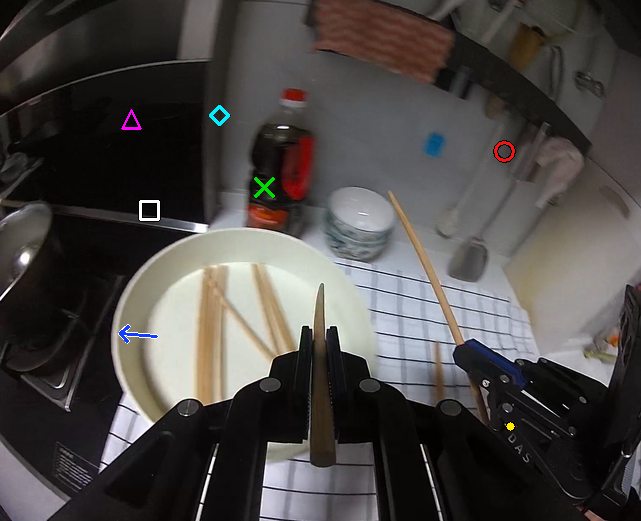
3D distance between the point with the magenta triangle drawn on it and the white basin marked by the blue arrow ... 32.3 centimetres
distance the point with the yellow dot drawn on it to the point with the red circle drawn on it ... 49.6 centimetres
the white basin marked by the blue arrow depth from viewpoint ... 21.0 centimetres
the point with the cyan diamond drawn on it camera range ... 36.1 centimetres
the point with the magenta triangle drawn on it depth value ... 29.1 centimetres
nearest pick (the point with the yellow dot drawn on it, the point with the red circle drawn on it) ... the point with the yellow dot drawn on it
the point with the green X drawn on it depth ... 37.2 centimetres
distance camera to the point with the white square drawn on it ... 41.7 centimetres
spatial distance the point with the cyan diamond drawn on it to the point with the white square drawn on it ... 22.1 centimetres
